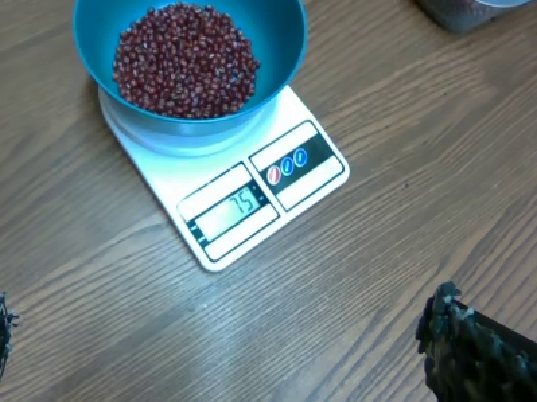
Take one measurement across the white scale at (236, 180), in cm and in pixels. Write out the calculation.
Real size ≈ 14.9 cm
Edge pixels: (150, 187), (293, 92)
Size in pixels = √((293 − 150)² + (187 − 92)²) = 172 px
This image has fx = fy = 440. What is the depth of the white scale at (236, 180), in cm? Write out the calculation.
Distance from the camera = focal length × real size ÷ size in pixels = 440 × 14.9 ÷ 172 = 38.1 cm
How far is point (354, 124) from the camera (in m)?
0.41
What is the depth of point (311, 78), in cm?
42.4
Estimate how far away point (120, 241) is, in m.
0.35
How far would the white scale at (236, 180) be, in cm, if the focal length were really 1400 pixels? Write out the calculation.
Distance from the camera = focal length × real size ÷ size in pixels = 1400 × 14.9 ÷ 172 = 121.3 cm
